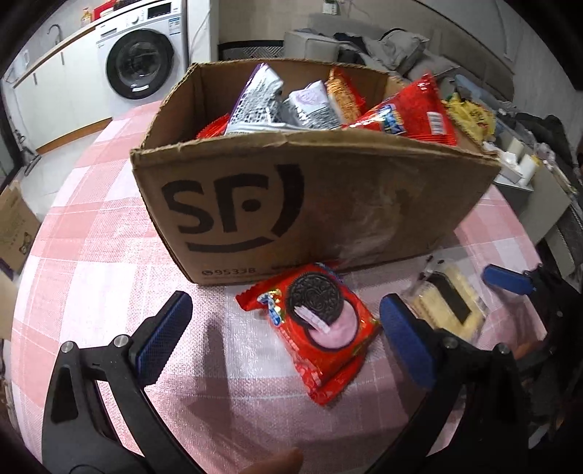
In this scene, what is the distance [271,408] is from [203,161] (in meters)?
0.160

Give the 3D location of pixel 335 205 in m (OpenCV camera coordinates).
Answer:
(0.026, -0.013, 0.117)

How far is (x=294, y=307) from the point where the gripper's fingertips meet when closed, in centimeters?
1.6

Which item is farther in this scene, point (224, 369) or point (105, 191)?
point (105, 191)

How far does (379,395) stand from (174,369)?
0.156 m

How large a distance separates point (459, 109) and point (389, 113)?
3.674ft

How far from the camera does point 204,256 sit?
138 mm

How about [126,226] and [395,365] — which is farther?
[126,226]

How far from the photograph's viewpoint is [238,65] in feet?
0.600

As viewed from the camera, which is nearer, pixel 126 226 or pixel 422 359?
pixel 422 359

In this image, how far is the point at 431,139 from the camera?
0.556ft

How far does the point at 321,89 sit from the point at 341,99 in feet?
0.262

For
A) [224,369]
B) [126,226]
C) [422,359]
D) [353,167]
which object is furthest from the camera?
[126,226]

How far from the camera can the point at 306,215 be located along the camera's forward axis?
120 millimetres

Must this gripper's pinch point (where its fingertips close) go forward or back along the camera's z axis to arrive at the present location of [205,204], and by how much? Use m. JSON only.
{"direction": "back", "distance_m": 0.030}

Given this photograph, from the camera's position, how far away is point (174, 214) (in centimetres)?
10.3

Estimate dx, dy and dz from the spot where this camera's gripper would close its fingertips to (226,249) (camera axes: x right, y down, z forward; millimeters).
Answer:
(-37, -23, 4)

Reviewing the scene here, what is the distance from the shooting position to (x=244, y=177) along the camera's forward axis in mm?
92

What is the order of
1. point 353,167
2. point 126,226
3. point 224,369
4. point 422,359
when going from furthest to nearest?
point 126,226 → point 224,369 → point 353,167 → point 422,359

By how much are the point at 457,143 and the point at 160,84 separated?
2.172 m

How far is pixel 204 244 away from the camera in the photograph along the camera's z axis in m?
0.127

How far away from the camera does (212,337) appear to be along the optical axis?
0.152 m

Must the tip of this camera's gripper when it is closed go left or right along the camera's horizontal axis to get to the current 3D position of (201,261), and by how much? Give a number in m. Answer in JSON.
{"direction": "left", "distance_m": 0.057}

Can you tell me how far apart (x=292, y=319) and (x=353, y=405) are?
0.282 feet

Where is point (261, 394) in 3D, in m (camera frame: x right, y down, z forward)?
(-0.018, 0.117, 0.128)

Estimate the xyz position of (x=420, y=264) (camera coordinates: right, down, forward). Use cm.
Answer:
(13.5, 3.6, 19.7)

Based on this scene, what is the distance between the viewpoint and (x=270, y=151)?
8.4cm
